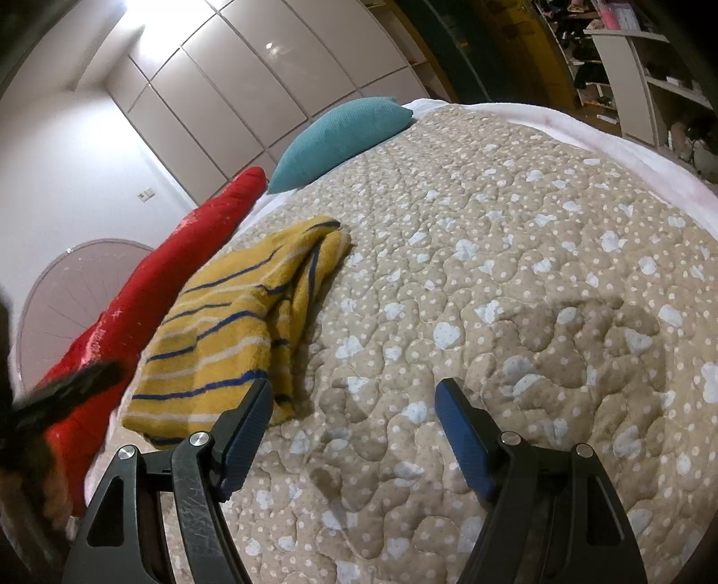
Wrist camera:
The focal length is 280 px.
<question>Estimate the true distance between the surface at <339, 257> and the long red cushion at <180, 261>. (in m)</question>
<answer>0.69</answer>
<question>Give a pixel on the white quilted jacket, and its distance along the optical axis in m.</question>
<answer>Not found.</answer>
<question>Work out how far the surface at <546, 214> is from the surface at <438, 395>. (in m)</question>
<answer>0.13</answer>
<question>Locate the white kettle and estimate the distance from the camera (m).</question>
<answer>Can't see any white kettle.</answer>
<question>Where in the image can you see the teal pillow?</question>
<answer><341, 135></answer>
<question>Tell me the distance between the surface at <141, 163> and the surface at <277, 304>. (in m)</question>
<answer>2.58</answer>
